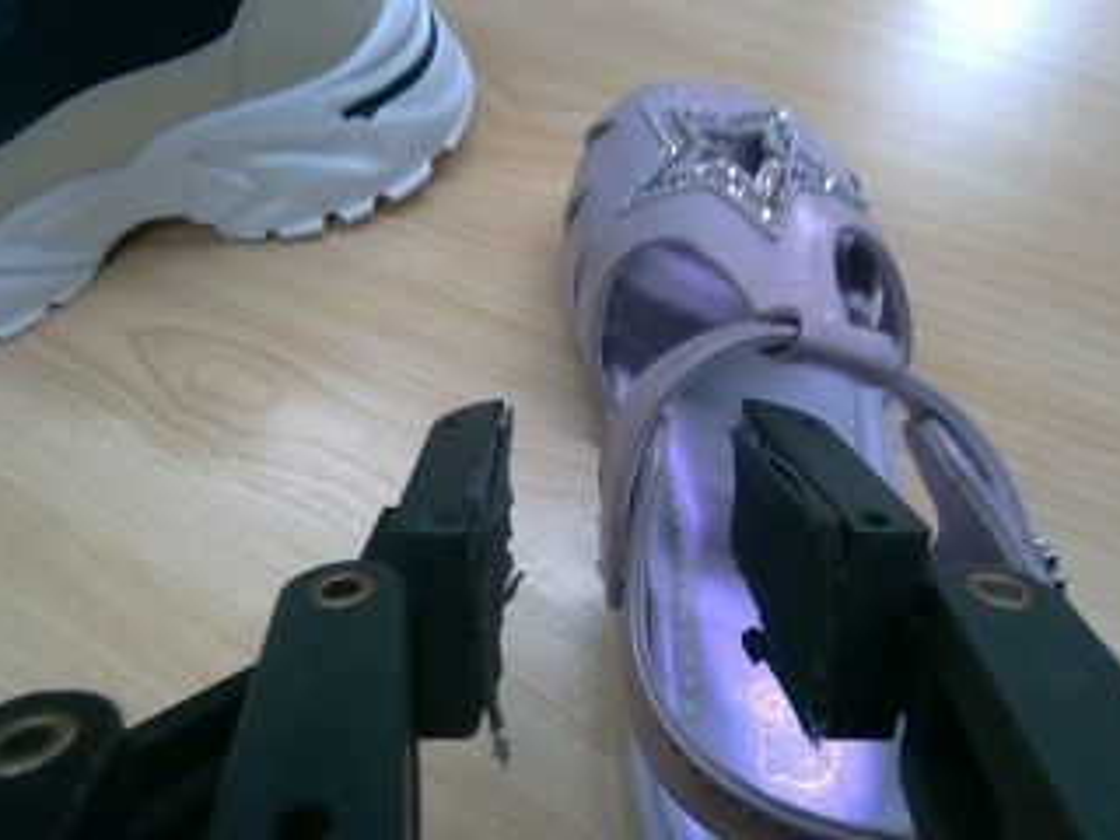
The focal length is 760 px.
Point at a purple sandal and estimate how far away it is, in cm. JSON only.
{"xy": [736, 292], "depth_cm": 13.3}
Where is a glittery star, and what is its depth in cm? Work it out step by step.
Pixel: (736, 155)
Edge pixels: (667, 149), (856, 186)
Size in pixels = √((856 − 667)² + (186 − 149)²) = 193 px
Physical size ≈ 3.8 cm
Distance from the camera = focal length × physical size ÷ size in pixels = 760 × 3.8 ÷ 193 = 15.0 cm
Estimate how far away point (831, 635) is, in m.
0.074
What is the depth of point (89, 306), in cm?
19.8
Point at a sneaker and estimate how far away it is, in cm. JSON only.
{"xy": [36, 124], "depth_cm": 16.3}
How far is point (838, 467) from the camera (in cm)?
8.4
